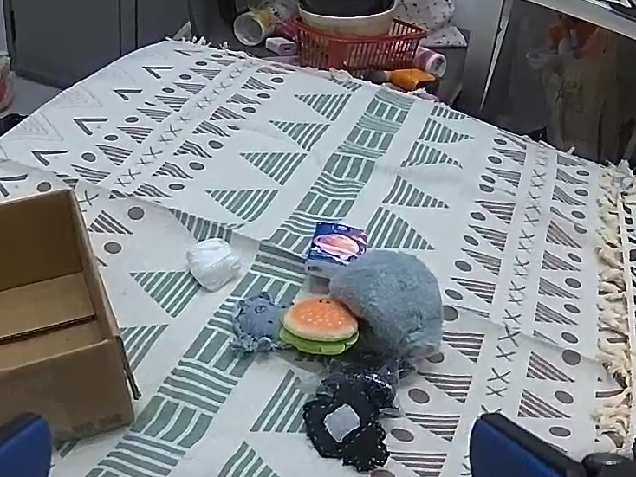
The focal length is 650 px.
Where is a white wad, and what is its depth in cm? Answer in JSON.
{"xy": [214, 264], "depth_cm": 57.0}
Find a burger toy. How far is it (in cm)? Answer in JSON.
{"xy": [320, 326], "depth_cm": 49.1}
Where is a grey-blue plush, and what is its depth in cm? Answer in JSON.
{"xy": [392, 307], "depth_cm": 48.4}
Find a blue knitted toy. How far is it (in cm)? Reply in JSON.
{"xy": [257, 325], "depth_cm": 52.6}
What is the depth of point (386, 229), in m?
0.640
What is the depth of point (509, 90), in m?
1.177
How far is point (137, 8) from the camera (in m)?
1.550
